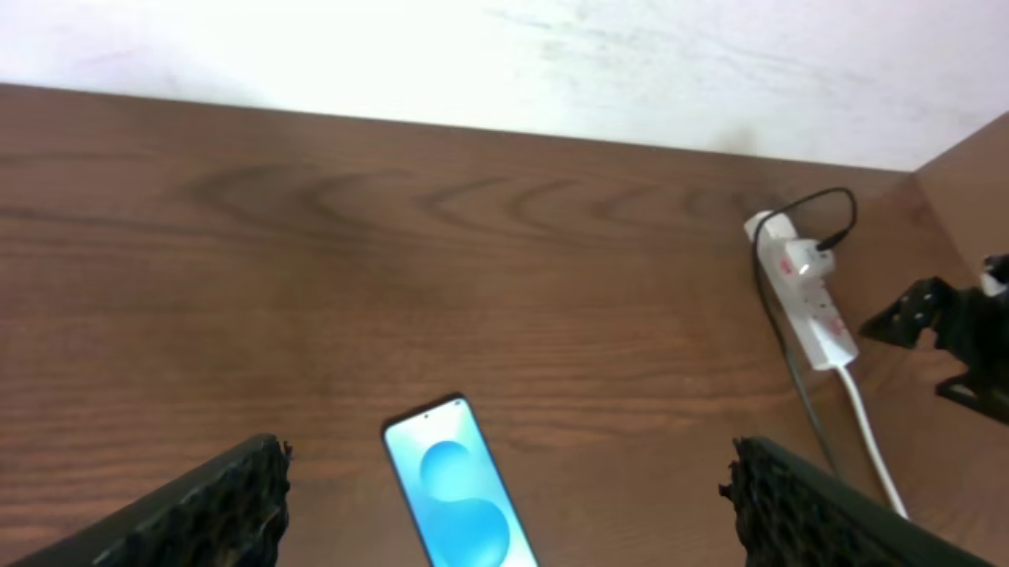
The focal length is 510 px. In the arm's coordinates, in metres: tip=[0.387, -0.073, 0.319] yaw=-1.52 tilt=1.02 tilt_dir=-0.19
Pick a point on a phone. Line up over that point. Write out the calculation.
Phone: pixel (443, 462)
Spot straight below the gripper: (342, 542)
Gap right in the image: about 0.067 m
Gap up in the image: about 0.059 m
Image right, in the arm's axes = (cos(yaw), sin(yaw)) = (cos(-1.52), sin(-1.52)) = (0.051, -0.999)
Image up, in the arm's axes = (-sin(yaw), cos(yaw)) = (0.999, 0.051)
Move = gap right * image right + gap up * image up = 0.067 * (0.051, -0.999) + 0.059 * (0.999, 0.051) = (0.062, -0.064) m
Goal = tip + move = (0.387, -0.073) + (0.062, -0.064) = (0.449, -0.137) m
Length of the move = sqrt(0.062^2 + (-0.064)^2) = 0.089 m
Lined up to begin with (within 0.02 m)? 0.089 >= 0.02, so no
